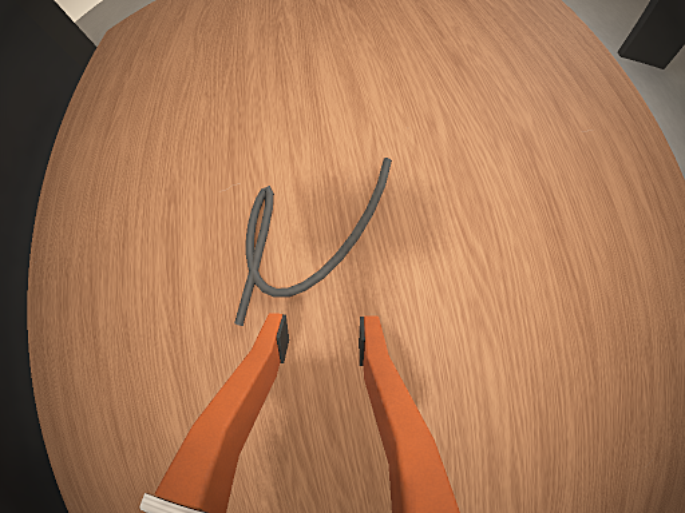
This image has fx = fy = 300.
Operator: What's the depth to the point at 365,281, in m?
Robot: 0.180
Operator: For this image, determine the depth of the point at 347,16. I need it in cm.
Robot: 24.1
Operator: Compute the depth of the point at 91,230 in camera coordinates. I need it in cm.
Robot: 22.0
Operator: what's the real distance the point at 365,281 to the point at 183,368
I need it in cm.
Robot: 14.2
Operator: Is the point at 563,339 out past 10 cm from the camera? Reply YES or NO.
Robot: YES
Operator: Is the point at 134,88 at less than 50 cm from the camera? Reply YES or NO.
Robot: YES
